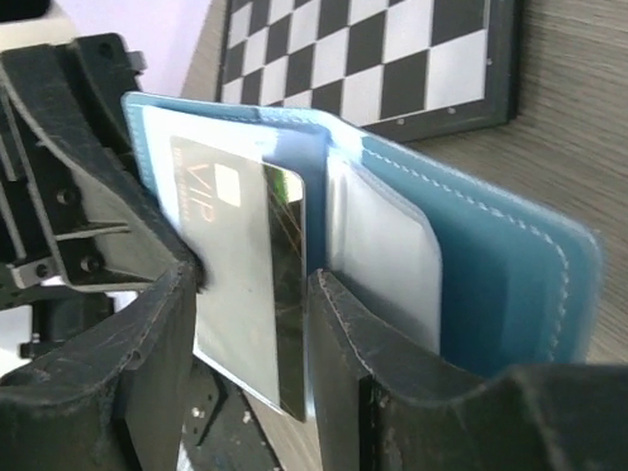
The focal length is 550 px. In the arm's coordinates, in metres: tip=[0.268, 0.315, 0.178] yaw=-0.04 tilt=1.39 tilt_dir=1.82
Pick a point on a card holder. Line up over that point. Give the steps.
Card holder: at (521, 255)
Going straight down, the gripper lands at: (273, 278)
Gap right in the image ~ 0.069 m
Gap up in the image ~ -0.008 m (as if seen from straight overhead; perspective puts the point's pixel above the landing spot)
Image right, in the arm's axes = (cos(yaw), sin(yaw)) = (cos(-0.04), sin(-0.04)) = (0.999, -0.040)
Image up, in the arm's axes = (-sin(yaw), cos(yaw)) = (0.040, 0.999)
Move = gap right * image right + gap up * image up = 0.069 * (0.999, -0.040) + (-0.008) * (0.040, 0.999) = (0.069, -0.011) m
Target = tip + move = (0.268, 0.315) + (0.069, -0.011) = (0.337, 0.304) m
Length of the move = sqrt(0.069**2 + (-0.011)**2) = 0.070 m
Already lined up (within 0.02 m)? 0.070 >= 0.02, so no
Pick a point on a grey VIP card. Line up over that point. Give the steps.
Grey VIP card: at (237, 193)
Going straight down, the gripper lands at: (273, 278)
Gap right in the image ~ 0.003 m
Gap up in the image ~ 0.022 m
Image right, in the arm's axes = (cos(yaw), sin(yaw)) = (cos(-0.04), sin(-0.04)) = (0.999, -0.040)
Image up, in the arm's axes = (-sin(yaw), cos(yaw)) = (0.040, 0.999)
Move = gap right * image right + gap up * image up = 0.003 * (0.999, -0.040) + 0.022 * (0.040, 0.999) = (0.004, 0.022) m
Target = tip + move = (0.268, 0.315) + (0.004, 0.022) = (0.272, 0.337) m
Length of the move = sqrt(0.004**2 + 0.022**2) = 0.022 m
Already lined up (within 0.02 m)? 0.022 >= 0.02, so no
